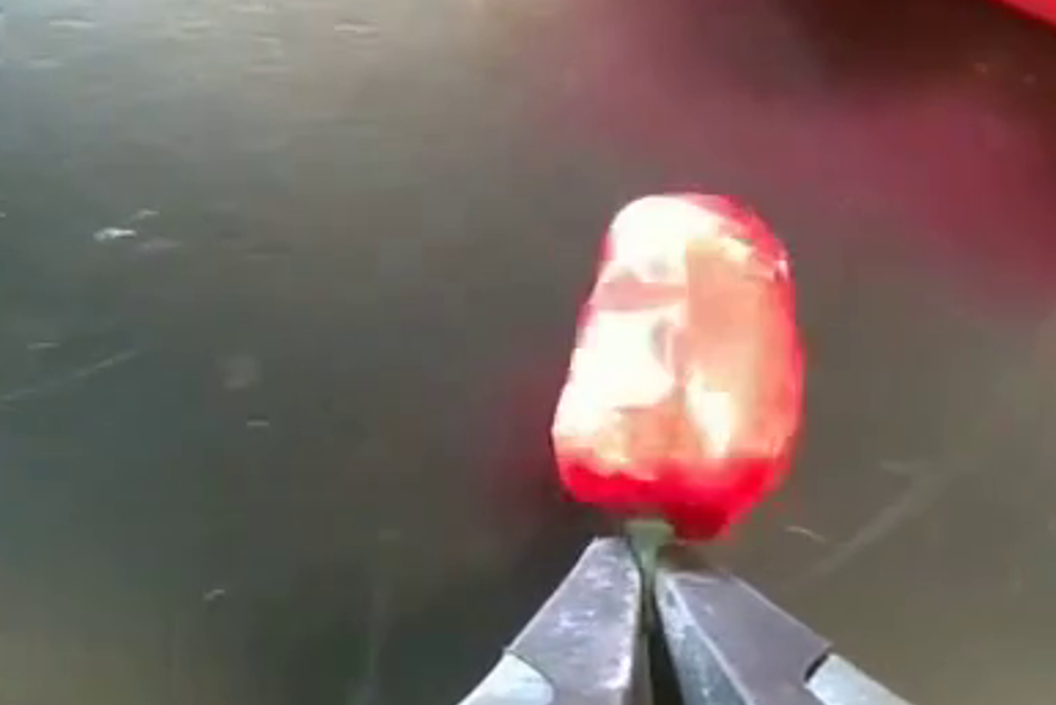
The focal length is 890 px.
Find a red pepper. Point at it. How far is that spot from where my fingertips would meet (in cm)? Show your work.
Where the fingertips would meet: pixel (656, 580), depth ≈ 10.9 cm
Red pepper: pixel (678, 410), depth ≈ 9.6 cm
Forward = object depth - fingertip depth = 9.6 - 10.9 = -1.3 cm
Right of the fingertips ≈ 0.1 cm
Down from the fingertips ≈ -2.1 cm
Distance = √(forward² + right² + down²) = √((-1.3)² + 0.1² + (-2.1)²) = 2.5 cm
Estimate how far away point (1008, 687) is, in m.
0.125
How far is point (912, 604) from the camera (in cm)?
12.5
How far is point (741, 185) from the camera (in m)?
0.138
